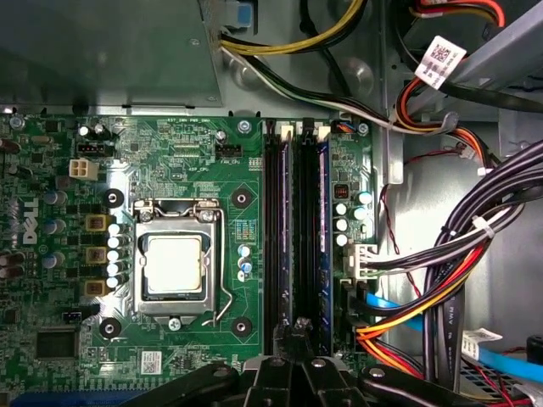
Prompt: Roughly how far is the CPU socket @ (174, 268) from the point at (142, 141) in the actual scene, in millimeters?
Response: I get 78 mm.

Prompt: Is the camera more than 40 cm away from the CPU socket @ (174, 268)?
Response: Nope.

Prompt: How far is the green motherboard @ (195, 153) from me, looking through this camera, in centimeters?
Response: The green motherboard @ (195, 153) sits about 20.1 cm away.

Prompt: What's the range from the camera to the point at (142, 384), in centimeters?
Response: Estimated at 19.1 cm.

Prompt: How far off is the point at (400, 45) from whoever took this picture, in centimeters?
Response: The camera is 15.1 cm from the point at (400, 45).

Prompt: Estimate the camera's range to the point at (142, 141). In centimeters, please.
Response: Looks like 19.9 cm.

